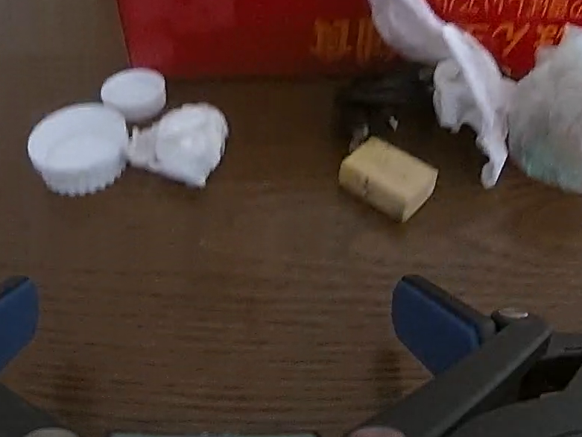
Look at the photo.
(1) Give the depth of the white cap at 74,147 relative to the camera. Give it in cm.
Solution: 21.9 centimeters
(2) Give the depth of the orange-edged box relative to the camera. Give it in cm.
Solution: 24.4 centimeters
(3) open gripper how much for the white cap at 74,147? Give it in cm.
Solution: 4.0 centimeters
